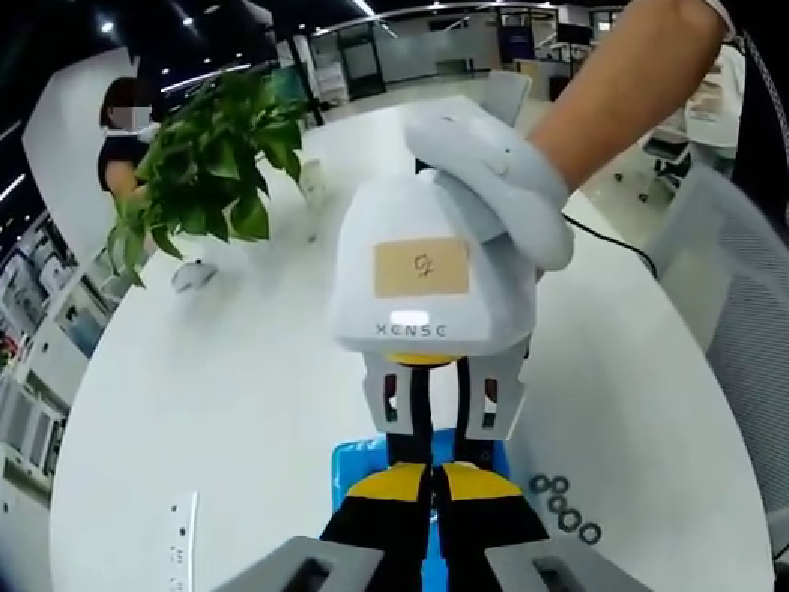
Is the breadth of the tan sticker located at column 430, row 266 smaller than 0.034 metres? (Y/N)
Y
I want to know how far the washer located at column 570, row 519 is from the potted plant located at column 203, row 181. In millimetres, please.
Approx. 559 millimetres
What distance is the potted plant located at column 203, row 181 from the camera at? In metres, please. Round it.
Approx. 0.32 metres
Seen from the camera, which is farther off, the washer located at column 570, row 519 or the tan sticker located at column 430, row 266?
The washer
